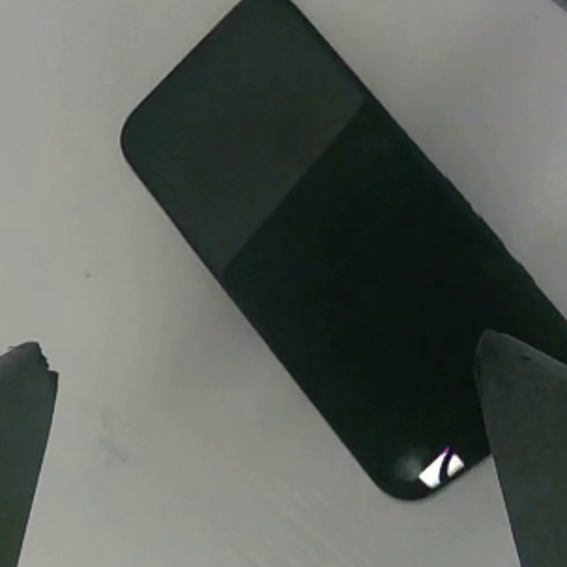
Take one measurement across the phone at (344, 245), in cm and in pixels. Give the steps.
Physical span ≈ 7.1 cm
Edge pixels: (252, 323), (435, 169)
Span in the image = √((435 - 252)² + (323 - 169)²) = 239 px
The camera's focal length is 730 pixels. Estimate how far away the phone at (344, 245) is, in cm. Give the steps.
Distance = focal length · physical span / span in the image = 730 · 7.1 / 239 = 21.7 cm
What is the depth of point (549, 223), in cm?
19.9
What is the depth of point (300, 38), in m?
0.210
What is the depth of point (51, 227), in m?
0.252
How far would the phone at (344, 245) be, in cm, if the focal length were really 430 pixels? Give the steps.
Distance = focal length · physical span / span in the image = 430 · 7.1 / 239 = 12.8 cm
